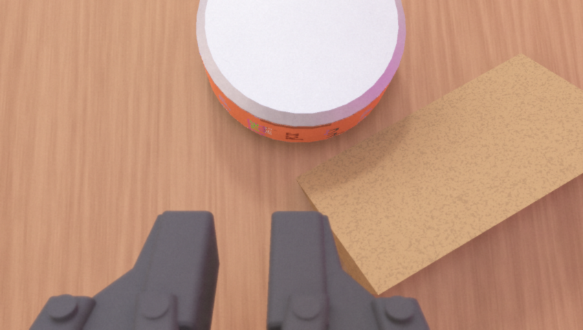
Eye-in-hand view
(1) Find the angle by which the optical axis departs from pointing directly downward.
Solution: approx. 12 degrees
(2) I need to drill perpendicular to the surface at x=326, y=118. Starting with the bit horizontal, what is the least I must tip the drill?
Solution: approx. 45 degrees
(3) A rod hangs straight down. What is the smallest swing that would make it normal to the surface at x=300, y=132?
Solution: approx. 90 degrees
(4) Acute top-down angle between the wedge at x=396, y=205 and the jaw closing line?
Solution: approx. 30 degrees
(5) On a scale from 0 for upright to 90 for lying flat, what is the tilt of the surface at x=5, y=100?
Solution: approx. 90 degrees
